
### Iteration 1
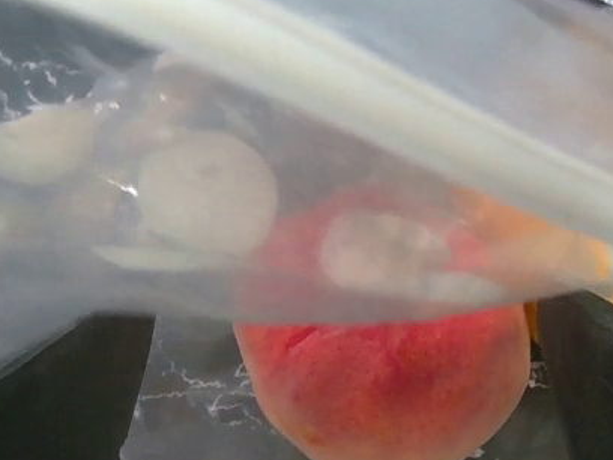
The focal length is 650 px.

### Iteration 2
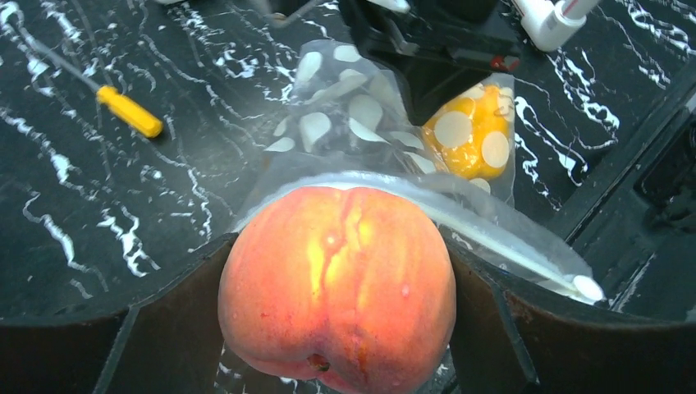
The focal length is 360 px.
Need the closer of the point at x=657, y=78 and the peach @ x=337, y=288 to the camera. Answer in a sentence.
The peach @ x=337, y=288 is nearer the lens.
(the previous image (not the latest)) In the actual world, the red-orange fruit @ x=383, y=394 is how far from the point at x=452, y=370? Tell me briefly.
roughly 1.7 cm
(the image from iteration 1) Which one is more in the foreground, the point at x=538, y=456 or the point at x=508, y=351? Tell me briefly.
The point at x=508, y=351, it seems.
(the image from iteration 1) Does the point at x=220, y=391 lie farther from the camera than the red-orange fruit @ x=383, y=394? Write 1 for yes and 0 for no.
1
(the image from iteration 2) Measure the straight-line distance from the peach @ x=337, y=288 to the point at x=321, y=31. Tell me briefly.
Best guess: 35.3 cm.
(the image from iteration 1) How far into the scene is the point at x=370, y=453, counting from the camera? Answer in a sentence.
I'd estimate 15.0 cm.
